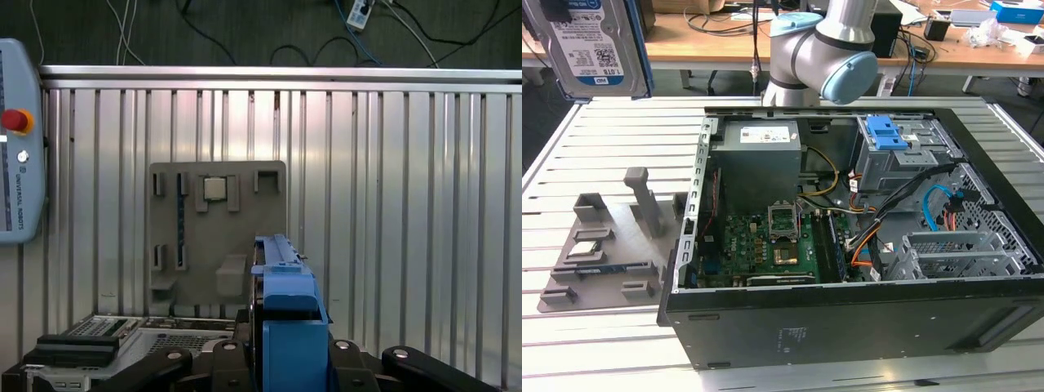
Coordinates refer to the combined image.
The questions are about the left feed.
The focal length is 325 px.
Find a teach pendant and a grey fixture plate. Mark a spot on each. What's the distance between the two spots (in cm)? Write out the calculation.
Teach pendant: pixel (17, 163), depth ≈ 46.4 cm
Grey fixture plate: pixel (216, 237), depth ≈ 49.3 cm
Gap across the image ≈ 30.6 cm
Depth gap = 49.3 − 46.4 = 2.9 cm
Distance = √(gap across the image² + depth gap²) = √(30.6² + 2.9²) = 30.7 cm
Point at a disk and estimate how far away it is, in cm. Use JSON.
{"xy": [285, 302], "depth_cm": 11.1}
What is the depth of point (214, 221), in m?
0.49
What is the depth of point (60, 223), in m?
0.50
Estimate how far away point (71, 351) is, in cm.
35.4
